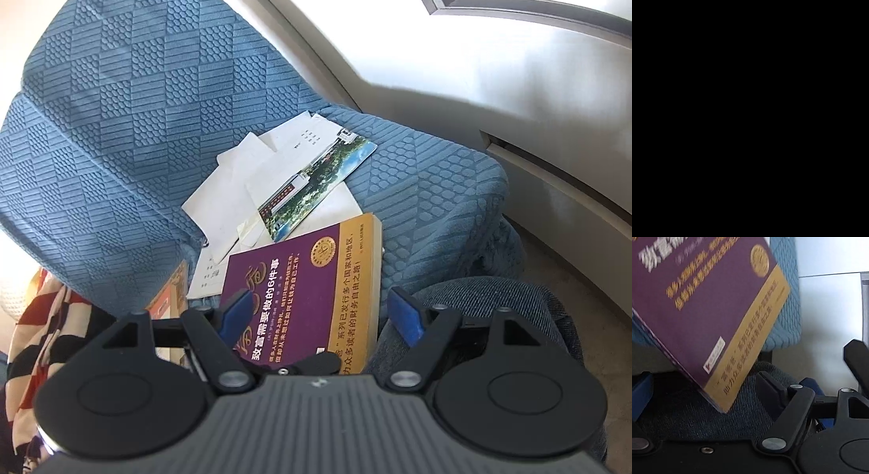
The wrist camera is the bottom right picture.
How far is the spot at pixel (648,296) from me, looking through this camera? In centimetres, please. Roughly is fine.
11
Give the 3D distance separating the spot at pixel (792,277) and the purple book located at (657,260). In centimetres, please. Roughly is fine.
25
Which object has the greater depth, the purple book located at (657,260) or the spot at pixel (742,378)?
spot at pixel (742,378)
